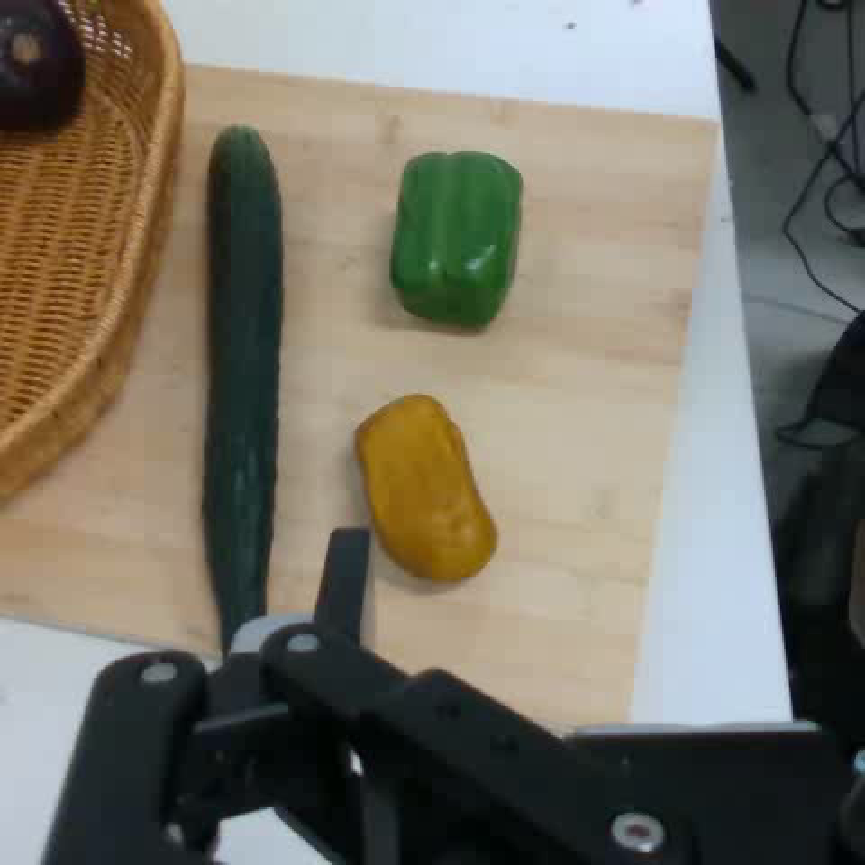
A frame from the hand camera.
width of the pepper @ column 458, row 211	0.06 meters.
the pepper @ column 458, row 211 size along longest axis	0.09 meters.
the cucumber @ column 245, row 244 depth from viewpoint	0.58 meters.
